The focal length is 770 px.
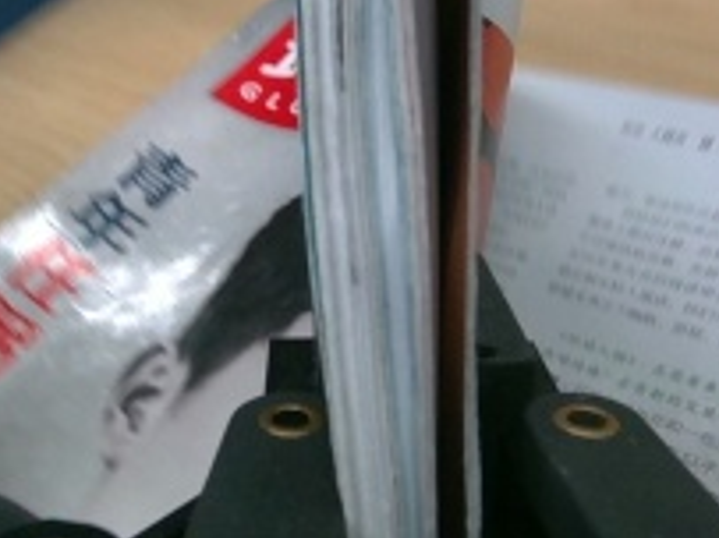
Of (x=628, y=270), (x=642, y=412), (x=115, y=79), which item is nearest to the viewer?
(x=642, y=412)

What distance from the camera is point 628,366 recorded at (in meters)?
0.167

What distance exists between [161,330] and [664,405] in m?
0.116

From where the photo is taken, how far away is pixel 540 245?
0.193 meters

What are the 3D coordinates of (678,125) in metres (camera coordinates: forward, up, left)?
(0.209, 0.039, -0.085)

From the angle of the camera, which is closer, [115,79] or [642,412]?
[642,412]

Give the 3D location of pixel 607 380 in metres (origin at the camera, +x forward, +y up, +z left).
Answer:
(0.166, -0.024, -0.052)

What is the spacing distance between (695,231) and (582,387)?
0.166 feet

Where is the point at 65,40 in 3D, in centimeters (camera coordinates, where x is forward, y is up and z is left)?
(32.3, 9.8, 12.7)

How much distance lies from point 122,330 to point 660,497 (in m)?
0.153

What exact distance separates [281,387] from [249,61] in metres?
0.164

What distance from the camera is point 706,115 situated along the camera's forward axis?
21.0cm

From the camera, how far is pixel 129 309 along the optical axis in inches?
7.68

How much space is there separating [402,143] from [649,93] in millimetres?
182

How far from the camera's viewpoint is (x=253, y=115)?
22.0 cm

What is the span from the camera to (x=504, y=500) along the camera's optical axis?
79 mm

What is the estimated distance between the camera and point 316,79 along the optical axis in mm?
62

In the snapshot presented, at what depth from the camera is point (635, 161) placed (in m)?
0.204

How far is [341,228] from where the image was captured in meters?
0.063

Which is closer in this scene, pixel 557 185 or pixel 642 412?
pixel 642 412

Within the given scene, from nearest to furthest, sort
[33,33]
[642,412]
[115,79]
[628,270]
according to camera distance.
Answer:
1. [642,412]
2. [628,270]
3. [115,79]
4. [33,33]

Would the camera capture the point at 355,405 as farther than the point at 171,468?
No

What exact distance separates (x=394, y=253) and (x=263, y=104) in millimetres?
168
